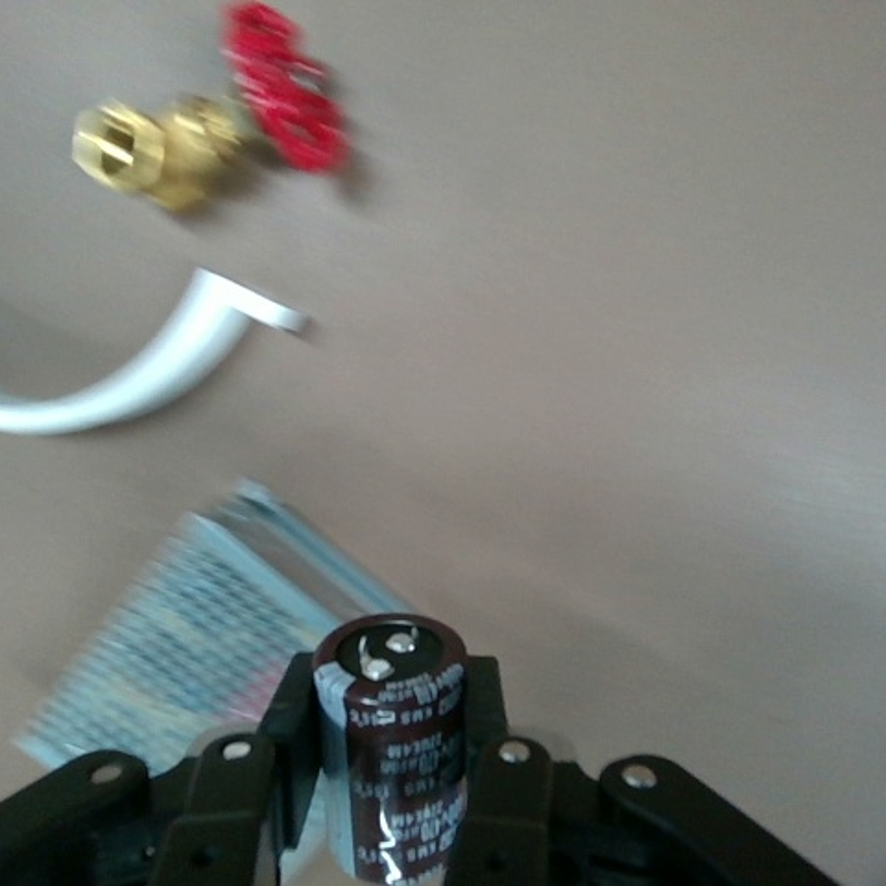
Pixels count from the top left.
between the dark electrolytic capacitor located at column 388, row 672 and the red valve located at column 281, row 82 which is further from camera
the red valve
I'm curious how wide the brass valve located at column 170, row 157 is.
3.0 cm
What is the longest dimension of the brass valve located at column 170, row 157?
5.0 cm
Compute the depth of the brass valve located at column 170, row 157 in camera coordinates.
22.2 cm
